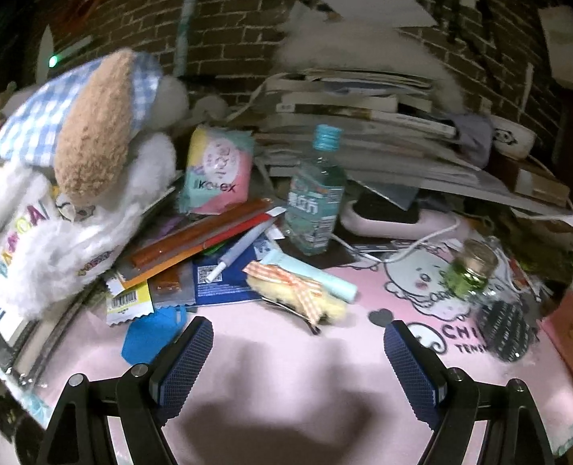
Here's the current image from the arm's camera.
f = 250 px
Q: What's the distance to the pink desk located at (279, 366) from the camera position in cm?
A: around 13.2 centimetres
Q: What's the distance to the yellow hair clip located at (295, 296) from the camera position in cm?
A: around 14.6 centimetres
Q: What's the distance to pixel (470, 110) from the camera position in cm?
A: around 47.0 centimetres
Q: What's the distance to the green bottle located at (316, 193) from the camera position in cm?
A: around 19.4 centimetres
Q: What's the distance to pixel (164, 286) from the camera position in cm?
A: around 16.7 centimetres
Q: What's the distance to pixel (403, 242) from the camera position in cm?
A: around 26.5 centimetres
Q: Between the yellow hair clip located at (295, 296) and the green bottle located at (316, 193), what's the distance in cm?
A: around 8.7 centimetres
